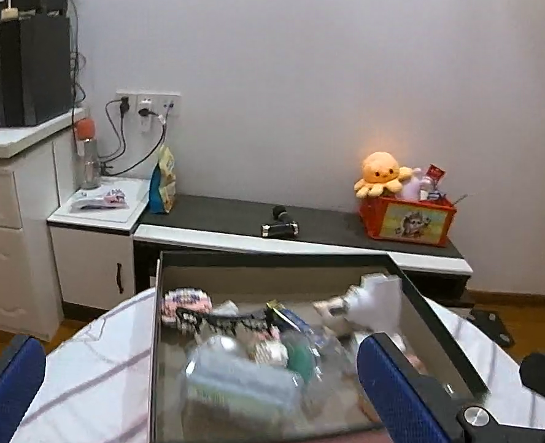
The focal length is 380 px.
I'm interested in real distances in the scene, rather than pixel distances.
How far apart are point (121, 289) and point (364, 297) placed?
1.061 m

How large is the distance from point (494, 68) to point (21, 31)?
5.716 ft

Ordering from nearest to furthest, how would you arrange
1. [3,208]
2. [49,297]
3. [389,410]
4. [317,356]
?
[389,410] < [317,356] < [3,208] < [49,297]

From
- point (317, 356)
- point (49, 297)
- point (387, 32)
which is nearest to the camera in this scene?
point (317, 356)

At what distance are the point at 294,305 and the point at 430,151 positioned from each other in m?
1.234

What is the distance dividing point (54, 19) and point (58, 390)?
121.5cm

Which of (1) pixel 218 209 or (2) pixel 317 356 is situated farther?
(1) pixel 218 209

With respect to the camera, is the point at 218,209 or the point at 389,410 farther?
the point at 218,209

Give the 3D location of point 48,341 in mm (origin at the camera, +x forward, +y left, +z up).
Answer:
(1141, 790, -441)

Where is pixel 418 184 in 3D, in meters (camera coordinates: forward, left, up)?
(1.304, -0.535, 0.133)

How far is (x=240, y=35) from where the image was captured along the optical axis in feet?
4.025

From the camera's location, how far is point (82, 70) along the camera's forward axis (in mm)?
1233

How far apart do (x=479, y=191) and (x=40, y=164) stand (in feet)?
5.647

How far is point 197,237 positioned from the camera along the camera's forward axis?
1175 millimetres

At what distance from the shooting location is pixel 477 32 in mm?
1227

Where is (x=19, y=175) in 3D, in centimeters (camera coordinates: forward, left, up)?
(89.0, 70.4, 13.7)

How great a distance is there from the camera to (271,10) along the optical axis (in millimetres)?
1191

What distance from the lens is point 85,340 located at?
33.1 cm

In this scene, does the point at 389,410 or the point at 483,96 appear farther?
the point at 483,96

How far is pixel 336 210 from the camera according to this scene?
59.90 inches

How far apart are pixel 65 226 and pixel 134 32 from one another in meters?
0.743

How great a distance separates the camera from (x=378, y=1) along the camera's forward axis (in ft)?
3.889

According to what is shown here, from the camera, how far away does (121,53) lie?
1.220m
